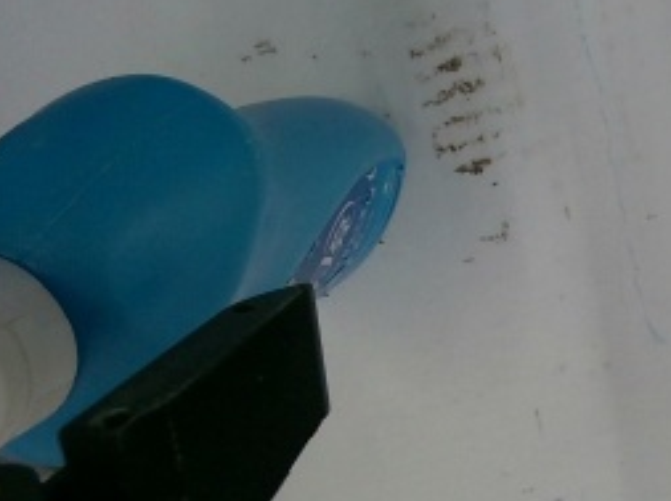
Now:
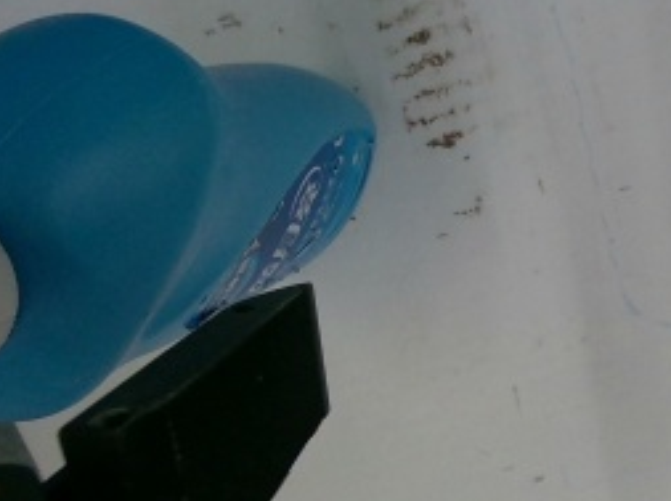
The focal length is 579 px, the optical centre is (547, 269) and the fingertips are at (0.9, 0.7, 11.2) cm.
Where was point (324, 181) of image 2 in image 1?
[357, 213]
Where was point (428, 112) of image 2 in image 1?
[457, 139]
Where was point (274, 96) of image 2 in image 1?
[313, 137]
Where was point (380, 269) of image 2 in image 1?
[406, 292]
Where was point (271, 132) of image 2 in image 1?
[310, 176]
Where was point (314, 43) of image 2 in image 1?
[347, 70]
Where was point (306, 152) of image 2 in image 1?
[341, 189]
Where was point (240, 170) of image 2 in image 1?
[280, 217]
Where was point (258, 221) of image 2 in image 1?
[295, 261]
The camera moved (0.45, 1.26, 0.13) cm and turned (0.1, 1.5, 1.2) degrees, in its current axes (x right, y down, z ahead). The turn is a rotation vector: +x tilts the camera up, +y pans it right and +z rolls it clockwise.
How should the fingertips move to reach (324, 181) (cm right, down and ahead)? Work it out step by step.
Same point in image 1: (357, 213)
Lens distortion: small
Without the rotation = (357, 213) rotated by (-0.1, -1.5, -1.2) degrees = (339, 218)
Shift in y = 218 - 181 = 37 px
Pixels from centre = 218 - 269 = -51 px
Depth = (focal length × move down - pixels from centre × move ahead) / shift = (579 × 1.26 - (-51) × 0.13) / 37 = (729.54 - (-6.63)) / 37 = 736.17 / 37 = 19.9 cm
Right of the camera = (x - centre x) × depth / focal length = (324 - 547) × 19.9 / 579 = -7.7 cm
Down from the camera = (y - centre y) × depth / focal length = (181 - 269) × 19.9 / 579 = -3.0 cm
Offset = (right, down, depth) - fingertips = (-7.7, -3.0, 19.9) - (0.9, 0.7, 11.2) = (-8.6, -3.7, 8.7) cm
Would closing now pinch that exact spot? no
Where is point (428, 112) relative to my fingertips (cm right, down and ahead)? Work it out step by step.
Same point in image 1: (457, 139)
Lens distortion: small
Without the rotation = (457, 139) rotated by (-0.1, -1.5, -1.2) degrees = (439, 142)
Shift in y = 142 - 112 = 30 px
Pixels from centre = 142 - 269 = -127 px
Depth = (focal length × move down - pixels from centre × move ahead) / shift = (579 × 1.26 - (-127) × 0.13) / 30 = (729.54 - (-16.51)) / 30 = 746.05 / 30 = 24.9 cm
Right of the camera = (x - centre x) × depth / focal length = (428 - 547) × 24.9 / 579 = -5.1 cm
Down from the camera = (y - centre y) × depth / focal length = (112 - 269) × 24.9 / 579 = -6.8 cm
Offset = (right, down, depth) - fingertips = (-5.1, -6.8, 24.9) - (0.9, 0.7, 11.2) = (-6.0, -7.5, 13.7) cm
Would closing now pinch that exact spot? no
